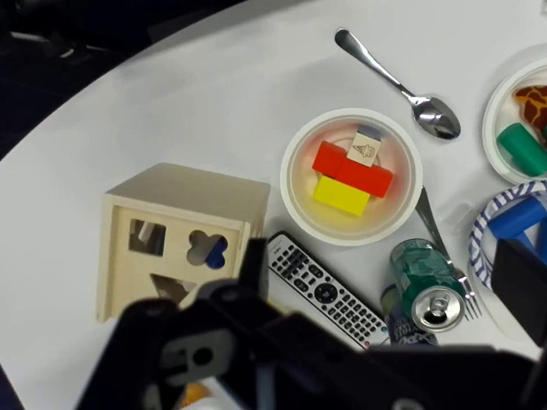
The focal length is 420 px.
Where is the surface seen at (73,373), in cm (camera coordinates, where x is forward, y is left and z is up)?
(64.2, 29.5, -25.0)

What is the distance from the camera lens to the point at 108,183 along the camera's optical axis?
544 mm

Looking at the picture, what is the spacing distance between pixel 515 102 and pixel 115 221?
1.506 feet

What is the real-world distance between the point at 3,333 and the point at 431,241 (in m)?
0.617

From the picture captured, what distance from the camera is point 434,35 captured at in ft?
1.486

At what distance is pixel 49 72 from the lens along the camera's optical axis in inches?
51.19

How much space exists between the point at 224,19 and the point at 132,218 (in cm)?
24.1

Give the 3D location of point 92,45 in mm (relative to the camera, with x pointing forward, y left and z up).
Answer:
(422, 175, 155)

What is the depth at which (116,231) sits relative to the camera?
42.9cm

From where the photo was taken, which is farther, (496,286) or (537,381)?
(496,286)

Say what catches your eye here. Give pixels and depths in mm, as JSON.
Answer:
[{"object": "red block", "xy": [364, 178], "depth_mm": 473}, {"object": "white bowl", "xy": [285, 179], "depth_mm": 476}, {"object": "wooden shape-sorter cube", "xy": [176, 244], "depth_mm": 427}, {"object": "ice-cream-printed pale block", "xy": [364, 151], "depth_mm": 480}]

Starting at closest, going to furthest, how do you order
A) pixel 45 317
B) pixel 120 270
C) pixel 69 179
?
pixel 120 270, pixel 69 179, pixel 45 317

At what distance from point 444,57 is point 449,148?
10.5cm

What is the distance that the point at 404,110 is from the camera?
0.479 metres

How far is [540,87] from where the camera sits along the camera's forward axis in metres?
0.455

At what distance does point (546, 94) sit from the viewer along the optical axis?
17.91 inches

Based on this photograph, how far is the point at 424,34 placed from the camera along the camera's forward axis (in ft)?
1.489

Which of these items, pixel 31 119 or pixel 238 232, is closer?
pixel 238 232
